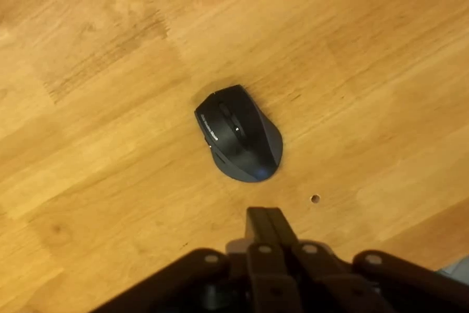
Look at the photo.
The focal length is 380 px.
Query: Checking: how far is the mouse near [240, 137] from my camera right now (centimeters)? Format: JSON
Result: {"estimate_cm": 36.9}
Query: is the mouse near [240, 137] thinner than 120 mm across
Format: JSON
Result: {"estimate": true}
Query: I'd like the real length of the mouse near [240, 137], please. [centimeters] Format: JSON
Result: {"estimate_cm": 10.1}
